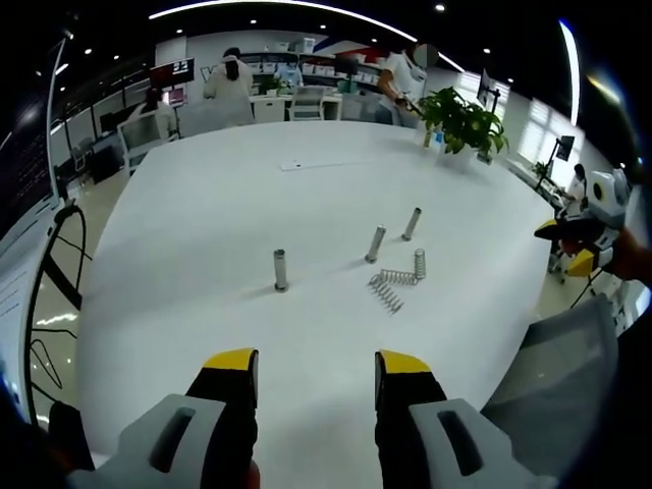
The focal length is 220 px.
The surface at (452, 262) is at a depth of 30.9 centimetres.
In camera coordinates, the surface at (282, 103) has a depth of 231.4 centimetres.
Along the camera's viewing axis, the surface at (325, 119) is 278.5 centimetres out.
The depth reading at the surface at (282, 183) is 43.2 centimetres.
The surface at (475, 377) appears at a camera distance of 17.4 centimetres.
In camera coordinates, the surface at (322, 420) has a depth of 15.0 centimetres.
